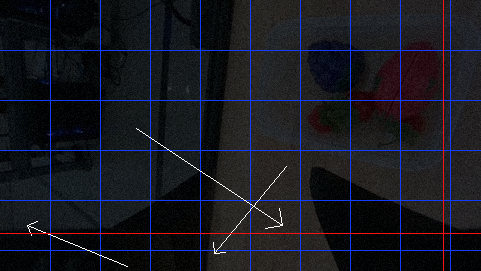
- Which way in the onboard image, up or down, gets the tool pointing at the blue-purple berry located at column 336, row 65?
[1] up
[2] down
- [1]
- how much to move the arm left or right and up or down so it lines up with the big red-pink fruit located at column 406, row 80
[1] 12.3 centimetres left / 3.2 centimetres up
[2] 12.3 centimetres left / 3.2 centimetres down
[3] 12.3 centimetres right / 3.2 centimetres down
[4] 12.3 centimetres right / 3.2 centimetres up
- [4]
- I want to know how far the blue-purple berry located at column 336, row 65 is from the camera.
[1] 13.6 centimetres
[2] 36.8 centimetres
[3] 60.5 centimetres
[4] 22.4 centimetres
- [4]
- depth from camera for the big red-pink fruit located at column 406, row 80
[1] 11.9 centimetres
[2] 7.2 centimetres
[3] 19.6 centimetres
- [3]
